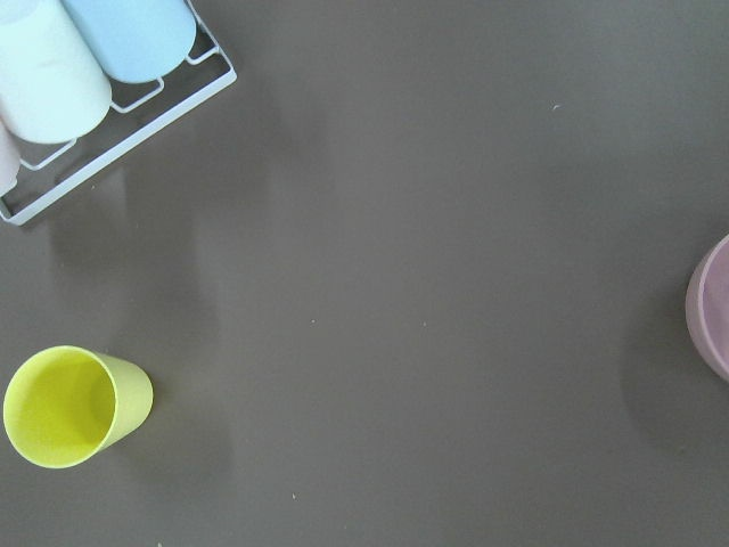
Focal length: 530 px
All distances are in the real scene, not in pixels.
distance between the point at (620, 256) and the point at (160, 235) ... 0.38 meters.
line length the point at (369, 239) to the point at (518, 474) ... 0.22 meters.
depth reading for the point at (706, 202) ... 0.44 meters.
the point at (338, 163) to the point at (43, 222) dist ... 0.25 meters.
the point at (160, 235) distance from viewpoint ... 0.44 meters.
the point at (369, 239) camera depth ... 0.44 meters.
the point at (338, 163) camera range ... 0.45 meters.
